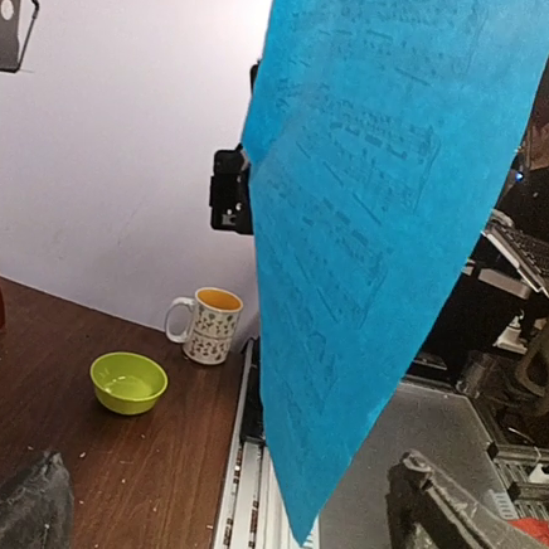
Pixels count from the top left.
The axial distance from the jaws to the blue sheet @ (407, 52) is 7 centimeters.
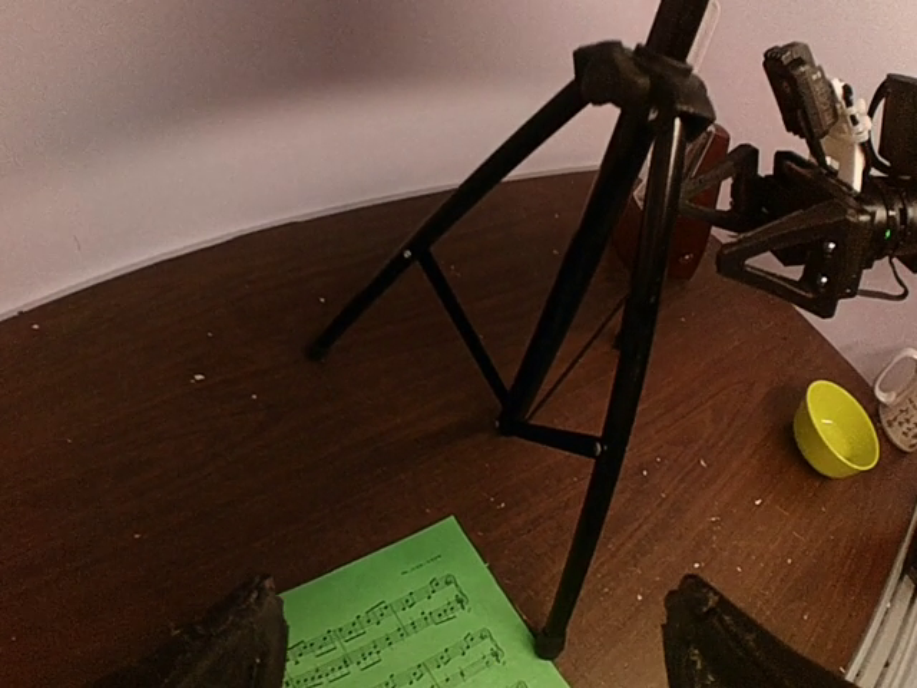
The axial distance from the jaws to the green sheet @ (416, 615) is 12 centimeters.
